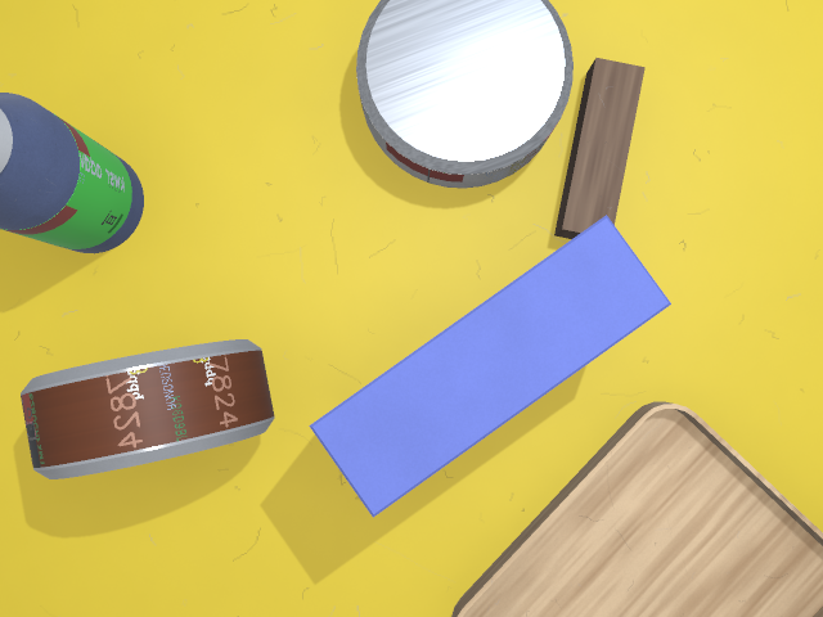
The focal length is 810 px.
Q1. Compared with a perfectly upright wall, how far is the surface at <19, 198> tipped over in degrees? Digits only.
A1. 23

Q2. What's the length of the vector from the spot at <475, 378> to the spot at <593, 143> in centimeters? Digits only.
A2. 13

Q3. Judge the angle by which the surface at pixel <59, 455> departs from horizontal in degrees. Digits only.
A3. 29

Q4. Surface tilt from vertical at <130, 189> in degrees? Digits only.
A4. 1

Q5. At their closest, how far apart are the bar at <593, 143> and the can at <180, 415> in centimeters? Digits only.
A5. 13

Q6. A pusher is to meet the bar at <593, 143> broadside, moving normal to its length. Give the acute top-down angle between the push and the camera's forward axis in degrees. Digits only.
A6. 78

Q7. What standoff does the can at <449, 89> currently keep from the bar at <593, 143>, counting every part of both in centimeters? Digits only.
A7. 1

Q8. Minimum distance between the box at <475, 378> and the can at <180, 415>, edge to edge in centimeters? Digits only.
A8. 2

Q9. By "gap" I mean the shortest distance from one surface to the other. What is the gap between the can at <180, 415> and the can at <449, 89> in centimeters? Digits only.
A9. 9

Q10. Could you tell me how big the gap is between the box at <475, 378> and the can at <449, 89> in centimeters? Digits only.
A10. 4

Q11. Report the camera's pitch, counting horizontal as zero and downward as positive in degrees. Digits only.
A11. 87

